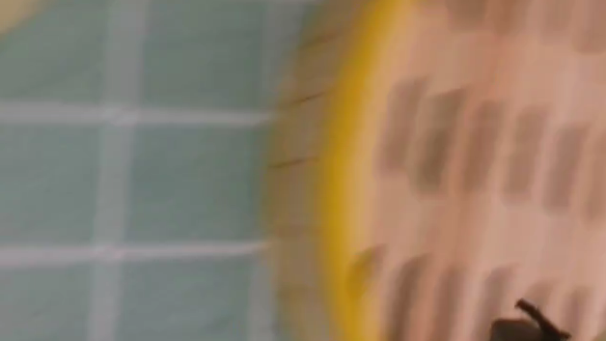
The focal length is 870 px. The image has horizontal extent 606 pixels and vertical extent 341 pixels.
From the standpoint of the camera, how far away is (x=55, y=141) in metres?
0.26

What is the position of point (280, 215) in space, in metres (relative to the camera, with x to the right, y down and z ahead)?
(-0.007, 0.013, 0.256)

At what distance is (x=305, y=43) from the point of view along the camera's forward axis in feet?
0.90

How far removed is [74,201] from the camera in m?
0.26

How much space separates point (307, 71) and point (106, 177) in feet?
0.22

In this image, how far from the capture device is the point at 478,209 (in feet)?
0.86

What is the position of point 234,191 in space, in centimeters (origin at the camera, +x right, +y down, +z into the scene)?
(-2.1, 0.7, 26.8)

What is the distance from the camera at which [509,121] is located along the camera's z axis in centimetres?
26.5

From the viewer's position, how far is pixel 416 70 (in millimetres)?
255

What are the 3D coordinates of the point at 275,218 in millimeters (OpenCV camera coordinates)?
(-8, 15, 262)

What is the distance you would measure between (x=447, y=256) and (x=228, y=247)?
0.07m

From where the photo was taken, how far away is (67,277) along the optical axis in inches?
10.04

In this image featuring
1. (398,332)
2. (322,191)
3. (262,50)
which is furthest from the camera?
(262,50)

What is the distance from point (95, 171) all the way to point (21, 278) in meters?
0.04

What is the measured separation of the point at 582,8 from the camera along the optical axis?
0.893 feet

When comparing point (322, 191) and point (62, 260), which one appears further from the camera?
point (62, 260)

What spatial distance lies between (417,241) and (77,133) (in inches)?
4.11

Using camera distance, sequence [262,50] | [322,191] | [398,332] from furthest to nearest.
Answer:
1. [262,50]
2. [398,332]
3. [322,191]

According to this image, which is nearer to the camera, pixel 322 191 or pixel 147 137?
pixel 322 191

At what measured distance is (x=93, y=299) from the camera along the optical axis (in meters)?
0.26

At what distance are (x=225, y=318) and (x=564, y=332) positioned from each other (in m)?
0.10

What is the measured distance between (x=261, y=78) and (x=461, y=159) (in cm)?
6.7

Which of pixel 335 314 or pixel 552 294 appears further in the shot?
pixel 552 294
